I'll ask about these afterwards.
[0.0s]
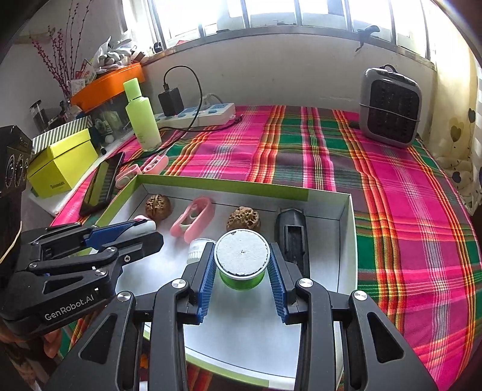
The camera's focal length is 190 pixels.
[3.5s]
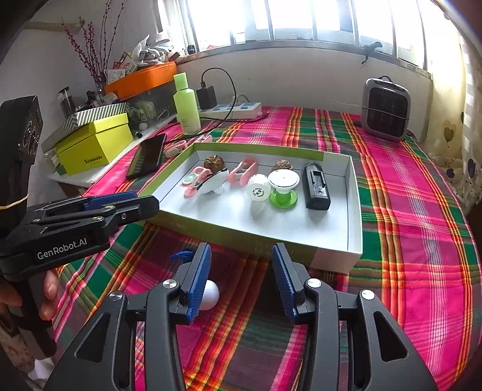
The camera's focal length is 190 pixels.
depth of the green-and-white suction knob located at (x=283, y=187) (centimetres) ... 18
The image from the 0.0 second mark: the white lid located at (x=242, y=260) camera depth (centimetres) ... 10
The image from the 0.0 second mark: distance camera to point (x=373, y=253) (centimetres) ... 13
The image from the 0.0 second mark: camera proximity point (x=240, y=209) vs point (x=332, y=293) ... point (x=332, y=293)
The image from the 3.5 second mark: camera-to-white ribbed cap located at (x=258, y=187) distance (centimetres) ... 20
